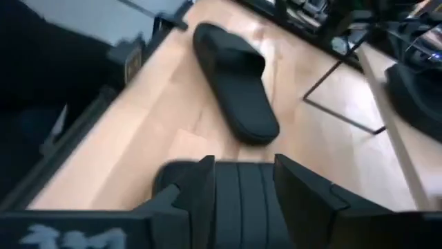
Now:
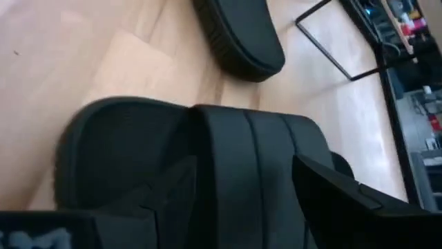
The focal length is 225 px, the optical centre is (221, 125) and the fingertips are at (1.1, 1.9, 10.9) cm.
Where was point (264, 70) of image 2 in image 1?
[263, 139]
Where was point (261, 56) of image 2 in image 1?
[261, 130]
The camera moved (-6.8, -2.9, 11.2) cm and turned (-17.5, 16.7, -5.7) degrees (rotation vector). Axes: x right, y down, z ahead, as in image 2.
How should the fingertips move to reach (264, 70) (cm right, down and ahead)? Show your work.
Same point in image 1: (263, 139)
Lens distortion: small
Corrected for the turn = (263, 139) rotated by (17.5, -16.7, 5.7) degrees = (199, 70)
Parallax in x = 199 - 264 = -65 px
Pixels from centre = 199 - 221 = -22 px
Depth = (focal length * move right - pixels from centre * move ahead) / parallax = (225 * (-6.8) - (-22) * 11.2) / (-65) = (-1530 - (-246.4)) / (-65) = -1283.6 / (-65) = 19.7 cm
Right of the camera = (x - centre x) * depth / focal length = (264 - 221) * 19.7 / 225 = 3.8 cm
Down from the camera = (y - centre y) * depth / focal length = (70 - 125) * 19.7 / 225 = -4.8 cm
Offset = (right, down, depth) - fingertips = (3.8, -4.8, 19.7) - (1.1, 1.9, 10.9) = (2.7, -6.7, 8.8) cm
Between the fingers? no
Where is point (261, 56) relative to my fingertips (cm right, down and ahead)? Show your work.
Same point in image 1: (261, 130)
Lens distortion: small
Corrected for the turn = (261, 130) rotated by (17.5, -16.7, 5.7) degrees = (198, 60)
Parallax in x = 198 - 261 = -63 px
Pixels from centre = 198 - 221 = -23 px
Depth = (focal length * move right - pixels from centre * move ahead) / parallax = (225 * (-6.8) - (-23) * 11.2) / (-63) = (-1530 - (-257.6)) / (-63) = -1272.4 / (-63) = 20.2 cm
Right of the camera = (x - centre x) * depth / focal length = (261 - 221) * 20.2 / 225 = 3.6 cm
Down from the camera = (y - centre y) * depth / focal length = (56 - 125) * 20.2 / 225 = -6.2 cm
Offset = (right, down, depth) - fingertips = (3.6, -6.2, 20.2) - (1.1, 1.9, 10.9) = (2.5, -8.1, 9.3) cm
Between the fingers? no
